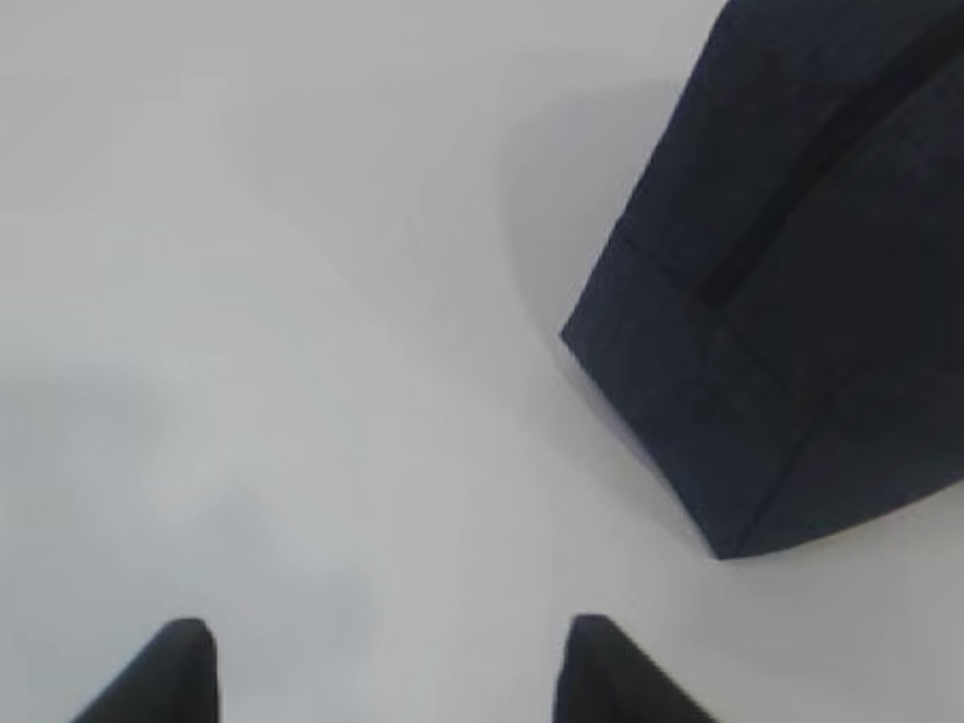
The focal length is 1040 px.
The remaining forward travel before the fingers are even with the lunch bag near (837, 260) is 19 centimeters.
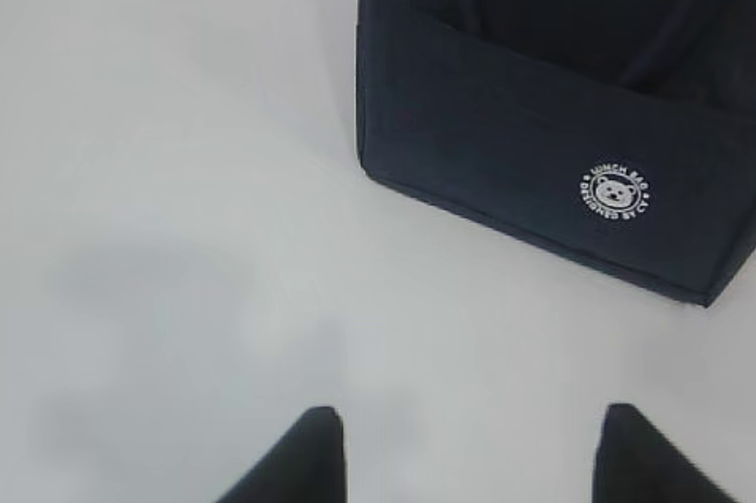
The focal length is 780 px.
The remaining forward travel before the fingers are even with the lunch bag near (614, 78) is 25 centimeters.
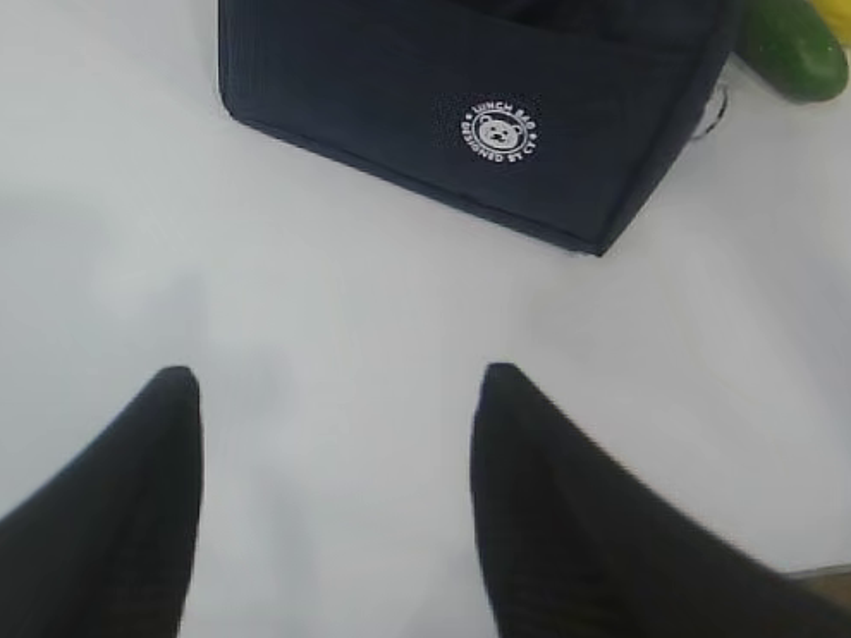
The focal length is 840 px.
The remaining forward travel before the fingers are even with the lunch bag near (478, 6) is 25 centimeters.
